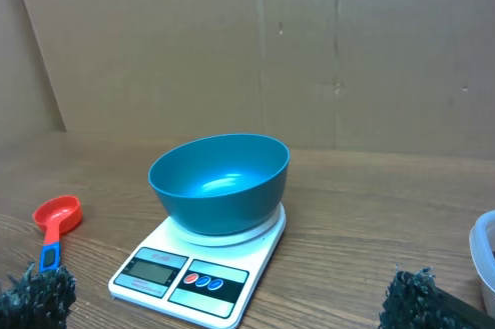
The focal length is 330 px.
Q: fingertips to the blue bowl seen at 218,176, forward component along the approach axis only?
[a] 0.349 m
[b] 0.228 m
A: a
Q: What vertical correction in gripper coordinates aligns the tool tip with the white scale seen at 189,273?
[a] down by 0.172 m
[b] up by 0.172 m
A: a
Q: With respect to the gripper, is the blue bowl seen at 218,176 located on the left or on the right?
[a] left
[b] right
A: a
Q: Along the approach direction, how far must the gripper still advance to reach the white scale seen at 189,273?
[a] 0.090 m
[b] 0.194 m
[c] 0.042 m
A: b
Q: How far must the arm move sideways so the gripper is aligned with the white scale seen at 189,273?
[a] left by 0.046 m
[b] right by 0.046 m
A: a
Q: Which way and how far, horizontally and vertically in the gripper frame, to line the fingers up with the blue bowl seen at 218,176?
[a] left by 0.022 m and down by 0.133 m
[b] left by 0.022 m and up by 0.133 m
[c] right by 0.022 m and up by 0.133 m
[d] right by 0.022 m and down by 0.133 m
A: a
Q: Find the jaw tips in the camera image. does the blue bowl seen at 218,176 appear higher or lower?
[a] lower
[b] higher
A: b
